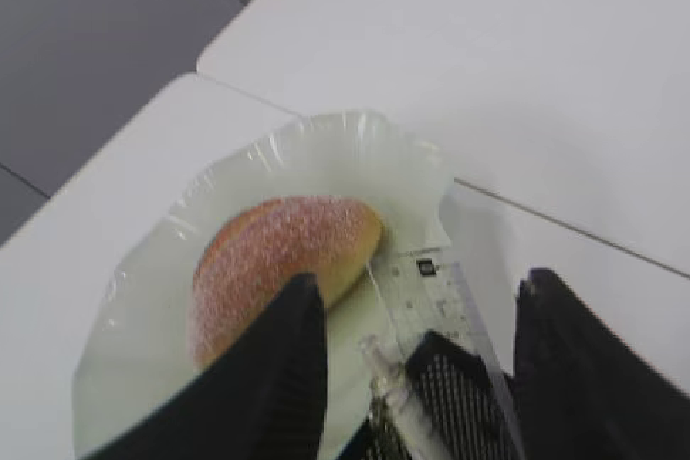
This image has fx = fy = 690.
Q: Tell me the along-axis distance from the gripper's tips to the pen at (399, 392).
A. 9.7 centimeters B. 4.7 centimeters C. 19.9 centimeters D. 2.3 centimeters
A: B
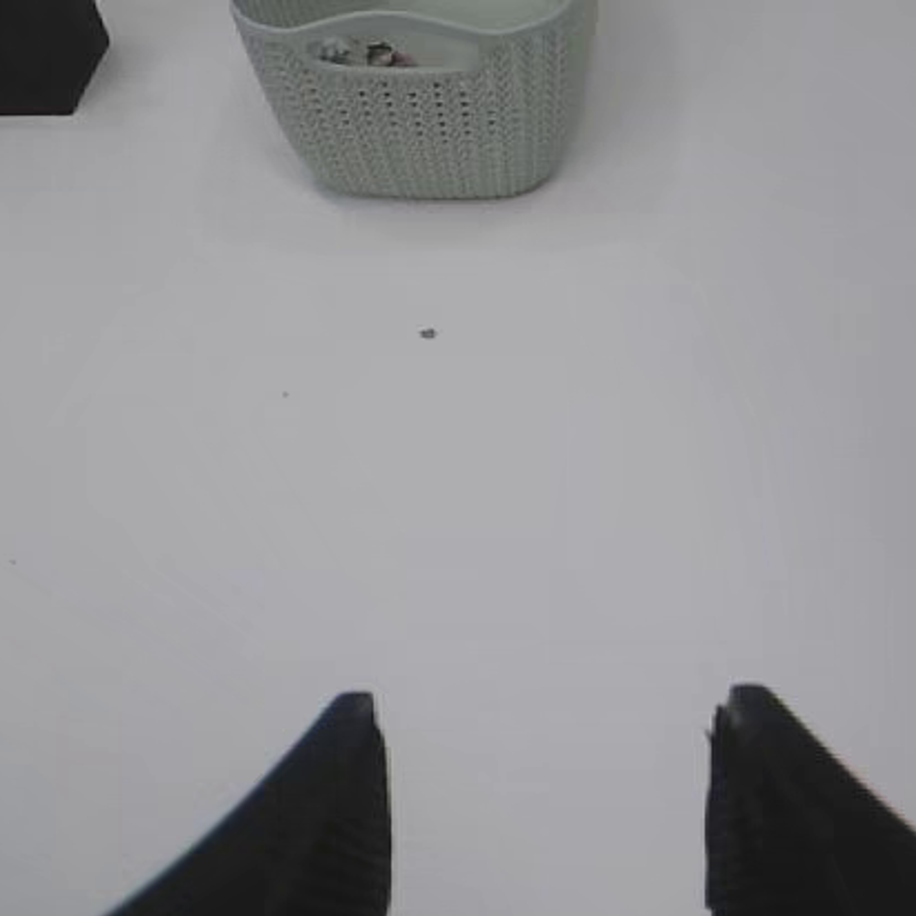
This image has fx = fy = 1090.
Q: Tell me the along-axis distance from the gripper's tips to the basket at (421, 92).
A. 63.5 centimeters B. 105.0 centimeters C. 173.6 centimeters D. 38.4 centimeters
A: D
